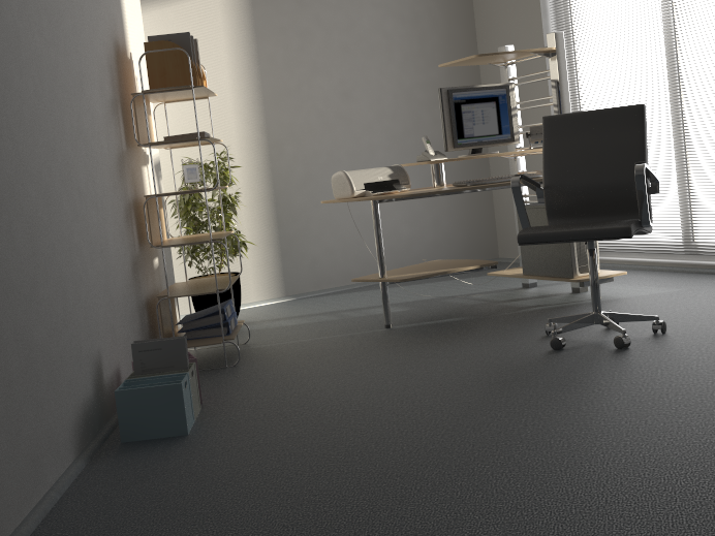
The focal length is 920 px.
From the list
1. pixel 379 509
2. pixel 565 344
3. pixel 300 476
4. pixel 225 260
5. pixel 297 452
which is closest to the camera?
pixel 379 509

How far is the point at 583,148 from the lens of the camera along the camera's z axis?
4.35 metres

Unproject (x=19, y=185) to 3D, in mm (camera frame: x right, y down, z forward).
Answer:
(-1049, -256, 2814)

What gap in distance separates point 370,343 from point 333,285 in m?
2.17

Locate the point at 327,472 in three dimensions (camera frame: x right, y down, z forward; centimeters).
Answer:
(-9, 61, 279)

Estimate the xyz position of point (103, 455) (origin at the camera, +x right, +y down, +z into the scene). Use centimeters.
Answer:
(-89, 65, 321)

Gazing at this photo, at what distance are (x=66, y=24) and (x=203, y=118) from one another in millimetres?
2733

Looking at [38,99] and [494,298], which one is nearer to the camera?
[38,99]

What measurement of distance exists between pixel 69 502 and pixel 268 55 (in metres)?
4.37

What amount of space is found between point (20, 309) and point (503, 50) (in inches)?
155

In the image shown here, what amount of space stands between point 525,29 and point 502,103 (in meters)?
1.63

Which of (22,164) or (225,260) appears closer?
(22,164)

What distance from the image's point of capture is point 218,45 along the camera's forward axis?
633 cm

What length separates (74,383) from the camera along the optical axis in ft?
10.5

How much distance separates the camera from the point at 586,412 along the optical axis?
10.2 feet

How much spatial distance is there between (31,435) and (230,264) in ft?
12.4

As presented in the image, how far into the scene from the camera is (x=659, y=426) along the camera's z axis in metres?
2.88

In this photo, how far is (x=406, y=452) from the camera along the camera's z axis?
289cm

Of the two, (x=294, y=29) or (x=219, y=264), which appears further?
(x=294, y=29)

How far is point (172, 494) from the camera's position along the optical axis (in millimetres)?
2741

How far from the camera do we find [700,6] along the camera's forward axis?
5704 mm

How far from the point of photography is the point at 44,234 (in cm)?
302

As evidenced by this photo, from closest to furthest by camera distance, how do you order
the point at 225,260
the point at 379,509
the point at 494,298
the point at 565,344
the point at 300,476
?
the point at 379,509, the point at 300,476, the point at 565,344, the point at 494,298, the point at 225,260
